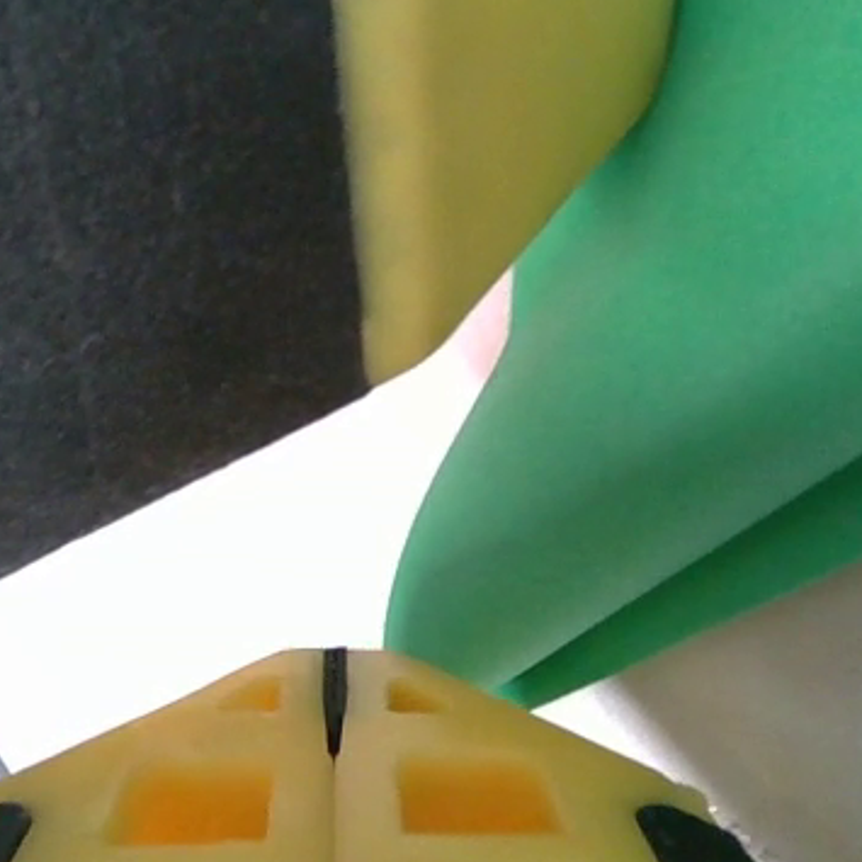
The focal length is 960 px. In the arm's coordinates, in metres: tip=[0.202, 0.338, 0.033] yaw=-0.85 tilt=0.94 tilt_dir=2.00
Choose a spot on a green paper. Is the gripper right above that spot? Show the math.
Green paper: pixel (848, 219)
Going straight down, the gripper lands at: (407, 670)
Offset right in the picture ≈ 0.034 m
Offset up in the picture ≈ 0.048 m
Picture right, in the arm's axes = (cos(yaw), sin(yaw)) = (cos(-0.85), sin(-0.85)) = (0.660, -0.751)
Picture up, in the arm's axes = (-sin(yaw), cos(yaw)) = (0.751, 0.660)
Move = offset right · picture right + offset up · picture up = 0.034 · (0.660, -0.751) + 0.048 · (0.751, 0.660) = (0.058, 0.006) m
Target = tip + move = (0.202, 0.338) + (0.058, 0.006) = (0.260, 0.344) m
Distance to move = √(0.058² + 0.006²) = 0.058 m
Lined up (within 0.02 m)? 0.058 ≥ 0.02, so no
